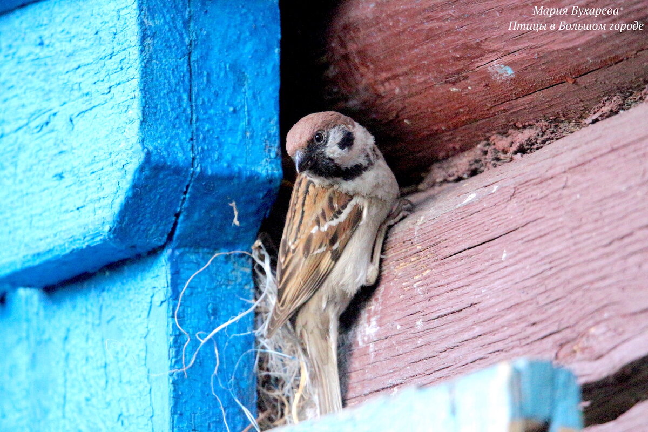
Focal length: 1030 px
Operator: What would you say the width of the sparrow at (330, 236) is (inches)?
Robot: I'd put it at 1.6in.
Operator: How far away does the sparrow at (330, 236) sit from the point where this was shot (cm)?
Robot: 42.9cm from the camera.
